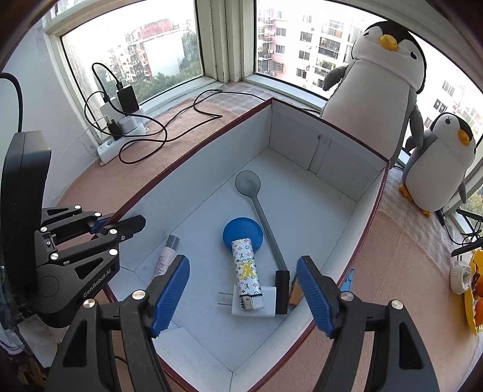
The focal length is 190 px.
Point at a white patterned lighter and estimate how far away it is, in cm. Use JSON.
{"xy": [247, 276], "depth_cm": 18.6}
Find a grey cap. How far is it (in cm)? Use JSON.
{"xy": [171, 242], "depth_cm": 22.2}
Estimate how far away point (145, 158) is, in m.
0.33
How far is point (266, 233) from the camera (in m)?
0.24
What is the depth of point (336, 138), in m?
0.21
